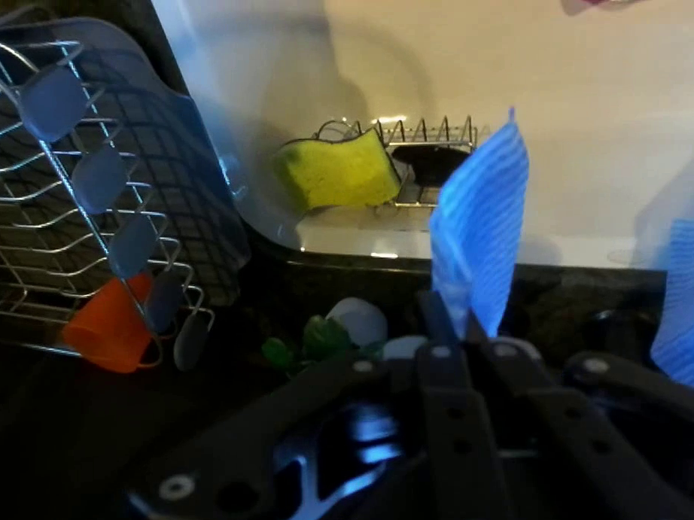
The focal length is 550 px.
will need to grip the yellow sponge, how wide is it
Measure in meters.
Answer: It's about 0.065 m across.
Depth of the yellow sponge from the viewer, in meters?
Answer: Maybe 0.538 m.
